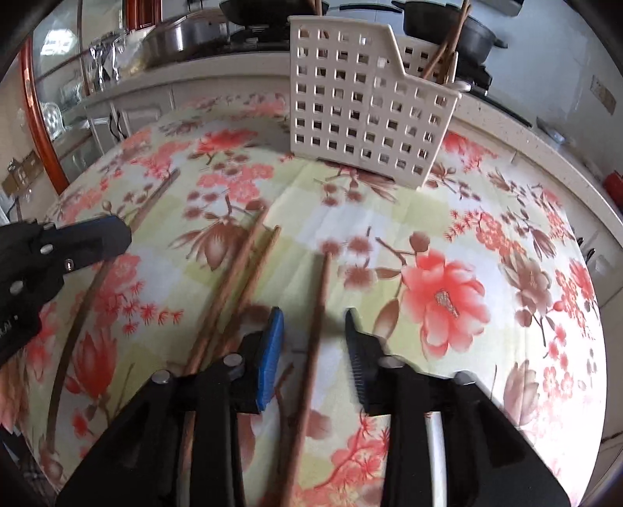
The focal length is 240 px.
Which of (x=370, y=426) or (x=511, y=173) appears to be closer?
(x=370, y=426)

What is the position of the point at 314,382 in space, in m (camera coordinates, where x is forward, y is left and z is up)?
(0.112, -0.001, -0.064)

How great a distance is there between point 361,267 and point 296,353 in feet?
0.233

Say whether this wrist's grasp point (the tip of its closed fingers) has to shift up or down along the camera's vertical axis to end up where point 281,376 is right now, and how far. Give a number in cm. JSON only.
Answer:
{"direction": "down", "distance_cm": 2.5}

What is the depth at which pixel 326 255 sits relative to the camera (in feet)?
0.531

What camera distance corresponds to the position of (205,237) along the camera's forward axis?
16.6cm

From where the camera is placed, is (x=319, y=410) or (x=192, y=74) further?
(x=192, y=74)

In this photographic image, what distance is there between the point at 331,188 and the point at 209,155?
149 mm

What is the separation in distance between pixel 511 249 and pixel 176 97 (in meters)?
0.703

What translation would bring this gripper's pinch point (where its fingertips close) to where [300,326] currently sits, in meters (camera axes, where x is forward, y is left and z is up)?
(0.001, 0.008, -0.001)

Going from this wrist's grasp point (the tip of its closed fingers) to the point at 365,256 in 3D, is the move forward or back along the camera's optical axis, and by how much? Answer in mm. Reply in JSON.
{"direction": "forward", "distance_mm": 34}

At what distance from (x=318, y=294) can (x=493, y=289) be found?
14.2 centimetres

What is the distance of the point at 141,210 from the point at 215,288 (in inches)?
4.97

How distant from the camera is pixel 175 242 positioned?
161 mm

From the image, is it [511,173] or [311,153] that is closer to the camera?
[311,153]

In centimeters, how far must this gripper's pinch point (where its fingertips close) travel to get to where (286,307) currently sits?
2.0

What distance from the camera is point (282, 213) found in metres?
0.185

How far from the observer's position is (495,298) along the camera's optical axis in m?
0.147

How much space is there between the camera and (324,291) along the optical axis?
0.470ft

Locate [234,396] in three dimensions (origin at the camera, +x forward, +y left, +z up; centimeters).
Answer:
(6.4, 2.5, -4.4)

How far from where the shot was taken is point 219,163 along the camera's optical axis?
22.9 centimetres

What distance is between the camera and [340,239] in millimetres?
172

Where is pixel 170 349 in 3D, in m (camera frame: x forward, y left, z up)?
(0.114, 0.082, -0.053)

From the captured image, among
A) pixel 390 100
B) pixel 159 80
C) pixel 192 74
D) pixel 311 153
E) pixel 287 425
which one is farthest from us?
pixel 159 80

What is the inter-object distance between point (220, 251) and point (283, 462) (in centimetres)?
13.7

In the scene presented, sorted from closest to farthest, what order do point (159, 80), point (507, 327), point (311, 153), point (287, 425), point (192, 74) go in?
1. point (287, 425)
2. point (507, 327)
3. point (311, 153)
4. point (192, 74)
5. point (159, 80)

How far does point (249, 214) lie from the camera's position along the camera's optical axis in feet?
0.596
